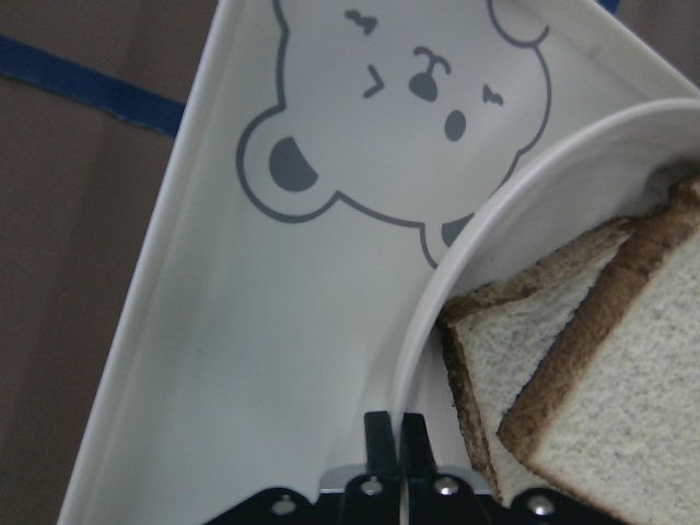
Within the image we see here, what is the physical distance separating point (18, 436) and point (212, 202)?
0.279 feet

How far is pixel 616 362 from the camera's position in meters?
0.178

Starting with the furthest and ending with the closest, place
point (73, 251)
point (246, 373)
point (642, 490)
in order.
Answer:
point (642, 490)
point (246, 373)
point (73, 251)

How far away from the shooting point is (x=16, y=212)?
0.131m

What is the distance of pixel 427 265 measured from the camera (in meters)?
0.192

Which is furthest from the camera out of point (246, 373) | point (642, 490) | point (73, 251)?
point (642, 490)

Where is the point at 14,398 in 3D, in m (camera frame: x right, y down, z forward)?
(-0.093, 0.037, 0.139)

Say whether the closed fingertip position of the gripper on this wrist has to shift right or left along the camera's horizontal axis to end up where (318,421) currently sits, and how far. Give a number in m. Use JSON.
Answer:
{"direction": "left", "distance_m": 0.025}

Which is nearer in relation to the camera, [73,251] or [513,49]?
[73,251]

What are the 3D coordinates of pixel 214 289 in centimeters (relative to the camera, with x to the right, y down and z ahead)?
(-4.3, 0.8, 15.7)

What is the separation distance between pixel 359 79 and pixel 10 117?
9.9cm

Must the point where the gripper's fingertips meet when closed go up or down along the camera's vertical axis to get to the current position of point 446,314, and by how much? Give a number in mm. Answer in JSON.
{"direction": "up", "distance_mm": 40}

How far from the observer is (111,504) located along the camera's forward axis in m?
0.155

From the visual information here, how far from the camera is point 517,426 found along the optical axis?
0.176m

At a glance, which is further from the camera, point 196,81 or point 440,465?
point 440,465

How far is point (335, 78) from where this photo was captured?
16.2 cm

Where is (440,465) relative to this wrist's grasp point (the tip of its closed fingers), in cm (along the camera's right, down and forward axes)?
(1.9, 1.6, 2.5)

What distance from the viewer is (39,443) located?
144 millimetres

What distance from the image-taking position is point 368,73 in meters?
0.167

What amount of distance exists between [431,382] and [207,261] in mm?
91

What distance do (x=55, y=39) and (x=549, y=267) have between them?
17.1cm

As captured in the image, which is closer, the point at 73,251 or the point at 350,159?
the point at 73,251

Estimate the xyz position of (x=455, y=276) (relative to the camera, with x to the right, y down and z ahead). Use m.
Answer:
(0.033, 0.004, 0.165)

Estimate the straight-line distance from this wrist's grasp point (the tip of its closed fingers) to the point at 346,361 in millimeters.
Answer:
36

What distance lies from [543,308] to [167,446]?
0.136 m

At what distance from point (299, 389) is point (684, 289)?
14.3 centimetres

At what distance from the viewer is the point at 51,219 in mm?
135
